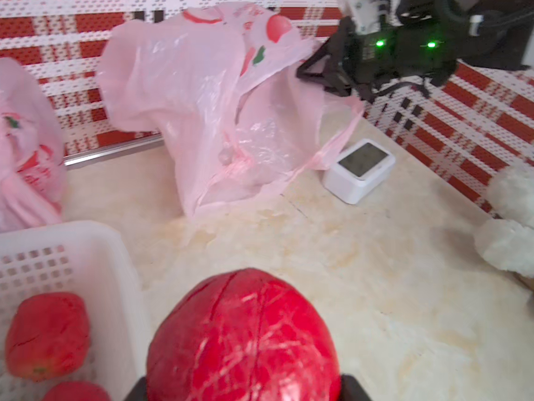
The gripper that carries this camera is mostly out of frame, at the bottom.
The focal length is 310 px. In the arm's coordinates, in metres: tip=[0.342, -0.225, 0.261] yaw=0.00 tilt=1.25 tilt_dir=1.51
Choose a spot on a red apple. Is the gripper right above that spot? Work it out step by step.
Red apple: pixel (238, 337)
Going straight down, the gripper lands at: (242, 393)
Offset right in the image ≈ -0.006 m
Offset up in the image ≈ 0.003 m
Image right, in the arm's axes = (cos(yaw), sin(yaw)) = (cos(0.00), sin(0.00)) = (1.000, 0.000)
Image up, in the arm's axes = (-sin(yaw), cos(yaw)) = (0.000, 1.000)
Move = offset right × image right + offset up × image up = -0.006 × (1.000, 0.000) + 0.003 × (0.000, 1.000) = (-0.006, 0.003) m
New position = tip + move = (0.342, -0.225) + (-0.006, 0.003) = (0.336, -0.222) m
Length of the move = √((-0.006)² + 0.003²) = 0.007 m
Lined up (within 0.02 m)? 0.007 < 0.02, so yes
